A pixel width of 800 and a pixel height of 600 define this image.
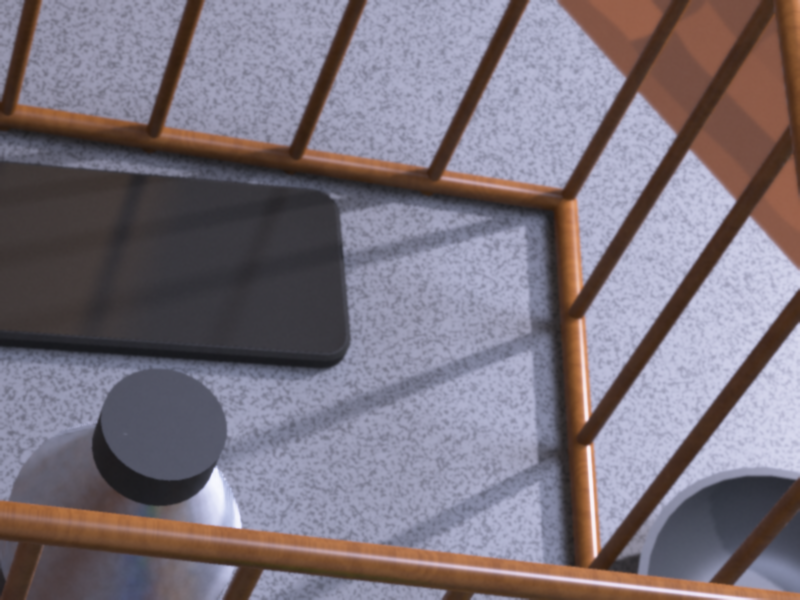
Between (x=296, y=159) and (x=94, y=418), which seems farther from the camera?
(x=296, y=159)

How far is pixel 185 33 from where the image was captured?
29.79 inches

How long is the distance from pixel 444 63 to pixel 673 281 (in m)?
0.115

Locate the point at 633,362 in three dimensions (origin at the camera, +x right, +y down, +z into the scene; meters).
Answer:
(0.072, 0.019, 0.741)

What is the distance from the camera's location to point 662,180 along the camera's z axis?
743 mm

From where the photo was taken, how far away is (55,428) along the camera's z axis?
0.743m

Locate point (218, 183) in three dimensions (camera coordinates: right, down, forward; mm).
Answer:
(-61, -39, 800)

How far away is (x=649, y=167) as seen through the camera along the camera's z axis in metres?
0.867

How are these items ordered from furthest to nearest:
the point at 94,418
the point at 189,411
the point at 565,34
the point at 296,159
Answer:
the point at 565,34, the point at 296,159, the point at 94,418, the point at 189,411

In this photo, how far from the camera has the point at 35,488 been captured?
588mm

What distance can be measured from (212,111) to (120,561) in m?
0.281

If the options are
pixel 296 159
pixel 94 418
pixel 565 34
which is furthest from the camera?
pixel 565 34

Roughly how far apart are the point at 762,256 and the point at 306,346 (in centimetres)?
18.4

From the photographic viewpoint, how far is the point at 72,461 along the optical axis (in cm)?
58.0

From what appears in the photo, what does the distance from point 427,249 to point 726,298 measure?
11.0 cm

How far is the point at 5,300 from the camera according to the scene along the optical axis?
0.753 meters

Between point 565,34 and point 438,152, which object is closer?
point 438,152

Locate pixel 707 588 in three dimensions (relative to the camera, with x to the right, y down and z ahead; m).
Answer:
(0.070, 0.066, 0.548)

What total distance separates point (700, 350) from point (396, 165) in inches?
4.84

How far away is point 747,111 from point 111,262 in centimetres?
121.3

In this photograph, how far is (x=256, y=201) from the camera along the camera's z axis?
2.626ft

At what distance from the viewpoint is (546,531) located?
2.532ft
